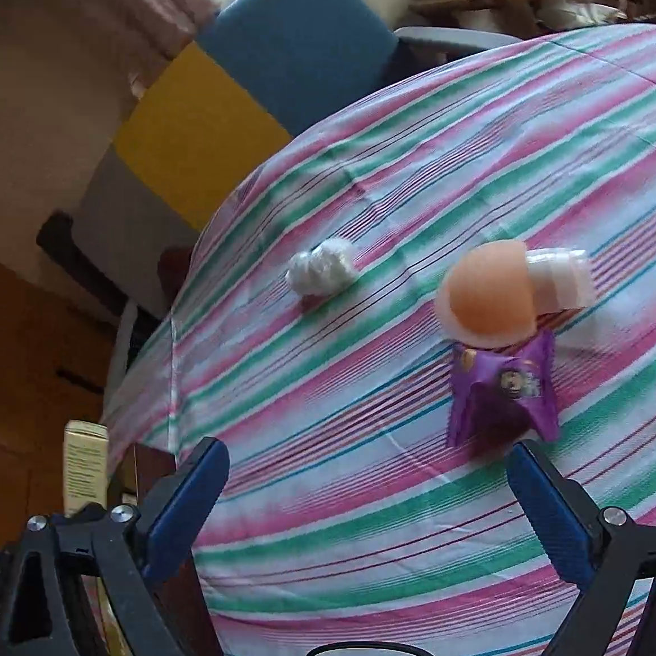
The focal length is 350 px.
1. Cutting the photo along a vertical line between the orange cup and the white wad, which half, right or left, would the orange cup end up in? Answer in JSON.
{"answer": "right"}
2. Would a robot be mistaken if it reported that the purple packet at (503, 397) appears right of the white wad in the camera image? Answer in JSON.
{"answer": "no"}
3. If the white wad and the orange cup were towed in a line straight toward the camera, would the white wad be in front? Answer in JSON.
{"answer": "no"}
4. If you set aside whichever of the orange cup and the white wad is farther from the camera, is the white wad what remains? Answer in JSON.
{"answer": "no"}
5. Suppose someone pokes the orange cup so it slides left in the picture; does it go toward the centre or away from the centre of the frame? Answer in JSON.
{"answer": "toward the centre"}
